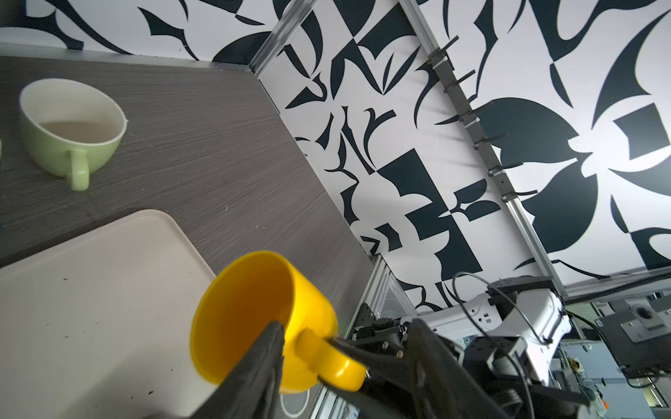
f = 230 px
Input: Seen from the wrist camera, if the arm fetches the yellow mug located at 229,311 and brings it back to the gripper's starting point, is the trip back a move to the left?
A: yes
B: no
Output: B
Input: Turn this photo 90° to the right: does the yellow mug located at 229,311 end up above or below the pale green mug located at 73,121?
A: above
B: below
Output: B
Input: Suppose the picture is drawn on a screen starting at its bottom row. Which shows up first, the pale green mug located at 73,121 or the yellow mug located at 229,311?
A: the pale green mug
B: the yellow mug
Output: B
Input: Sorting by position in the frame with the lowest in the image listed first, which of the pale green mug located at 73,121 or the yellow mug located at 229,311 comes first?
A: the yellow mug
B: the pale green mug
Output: A
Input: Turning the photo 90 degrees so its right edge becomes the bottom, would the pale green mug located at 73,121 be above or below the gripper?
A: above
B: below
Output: A
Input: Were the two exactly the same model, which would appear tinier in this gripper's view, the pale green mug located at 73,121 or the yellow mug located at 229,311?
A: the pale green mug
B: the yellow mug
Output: A
